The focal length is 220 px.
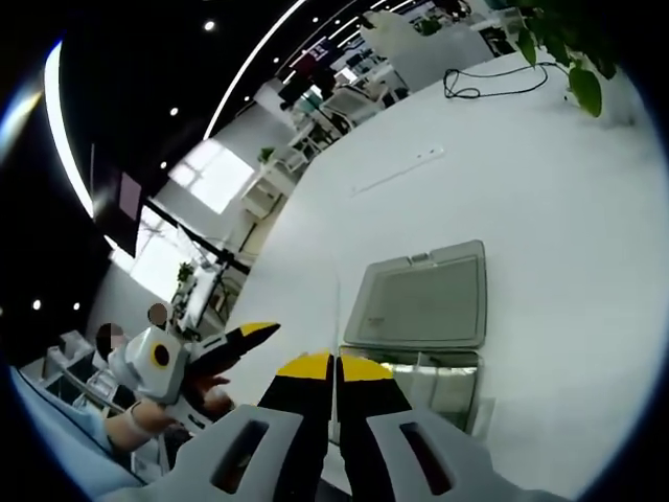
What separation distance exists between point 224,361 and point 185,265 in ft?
10.554

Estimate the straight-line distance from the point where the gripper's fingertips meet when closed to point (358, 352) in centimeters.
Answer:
12.6

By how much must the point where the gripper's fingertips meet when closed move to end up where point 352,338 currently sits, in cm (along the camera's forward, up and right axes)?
(12.3, -3.5, 1.7)

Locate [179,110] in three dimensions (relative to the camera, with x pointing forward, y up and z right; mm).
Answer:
(2611, 2659, -2839)

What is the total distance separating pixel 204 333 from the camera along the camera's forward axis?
2.195 metres

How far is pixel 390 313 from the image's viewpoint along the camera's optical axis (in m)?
0.243

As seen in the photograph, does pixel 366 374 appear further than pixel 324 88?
No

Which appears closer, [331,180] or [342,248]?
[342,248]

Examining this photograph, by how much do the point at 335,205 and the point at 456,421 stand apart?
54.9cm

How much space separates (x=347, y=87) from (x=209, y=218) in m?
3.967

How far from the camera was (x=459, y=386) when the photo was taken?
161 mm

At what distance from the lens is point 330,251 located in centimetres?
47.0

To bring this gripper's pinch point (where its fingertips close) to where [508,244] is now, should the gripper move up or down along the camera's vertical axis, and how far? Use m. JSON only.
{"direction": "up", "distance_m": 0.076}

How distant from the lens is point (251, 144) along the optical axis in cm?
485.7

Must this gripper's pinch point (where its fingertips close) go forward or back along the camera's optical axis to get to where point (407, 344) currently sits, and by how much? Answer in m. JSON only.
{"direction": "forward", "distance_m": 0.070}

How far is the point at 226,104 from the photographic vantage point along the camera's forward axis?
12.409 ft

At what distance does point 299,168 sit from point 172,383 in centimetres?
378.8

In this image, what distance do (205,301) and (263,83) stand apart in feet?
18.384

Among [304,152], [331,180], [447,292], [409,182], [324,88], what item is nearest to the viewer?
[447,292]

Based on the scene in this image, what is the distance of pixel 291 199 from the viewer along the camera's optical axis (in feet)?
3.237

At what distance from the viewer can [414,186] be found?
38.5cm

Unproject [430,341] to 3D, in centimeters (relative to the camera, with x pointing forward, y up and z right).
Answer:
(18.4, -8.0, 8.9)

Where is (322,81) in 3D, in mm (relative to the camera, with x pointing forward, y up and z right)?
(1520, 1561, -113)

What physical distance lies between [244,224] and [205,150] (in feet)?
7.104

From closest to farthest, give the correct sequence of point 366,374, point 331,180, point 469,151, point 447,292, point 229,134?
point 366,374 < point 447,292 < point 469,151 < point 331,180 < point 229,134

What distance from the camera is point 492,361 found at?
0.152 metres

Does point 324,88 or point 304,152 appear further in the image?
point 304,152
